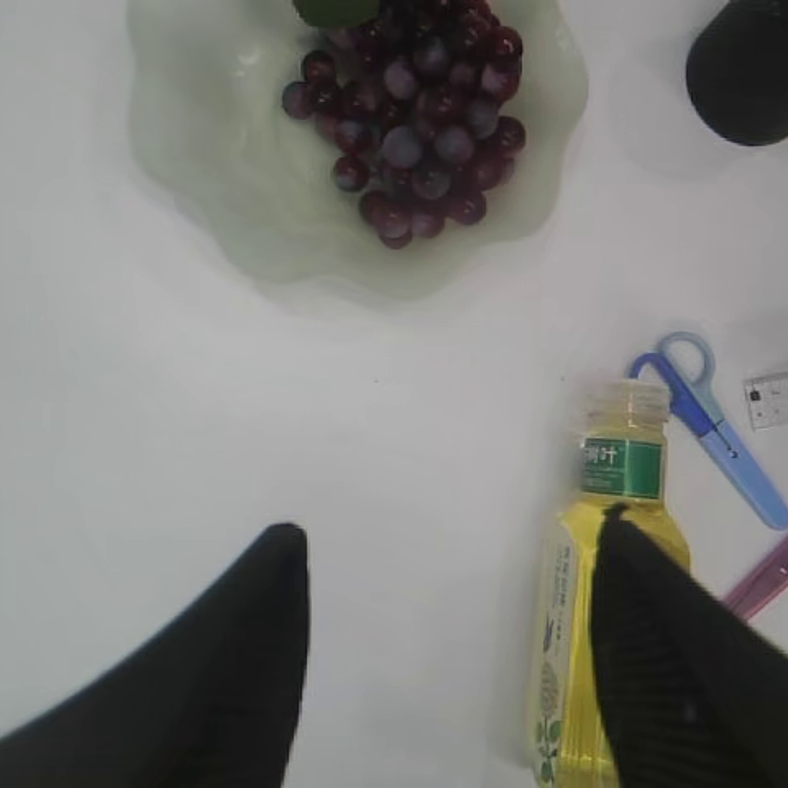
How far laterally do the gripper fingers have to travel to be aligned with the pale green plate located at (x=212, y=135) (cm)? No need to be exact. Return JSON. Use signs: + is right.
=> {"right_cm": -12}
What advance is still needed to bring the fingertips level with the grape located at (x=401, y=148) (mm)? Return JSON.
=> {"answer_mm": 283}
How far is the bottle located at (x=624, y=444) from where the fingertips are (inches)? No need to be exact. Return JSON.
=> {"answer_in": 11}
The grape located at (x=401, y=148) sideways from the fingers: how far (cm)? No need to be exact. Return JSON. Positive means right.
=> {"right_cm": -2}
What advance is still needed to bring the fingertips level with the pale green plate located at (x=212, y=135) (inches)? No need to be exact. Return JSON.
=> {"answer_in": 13}
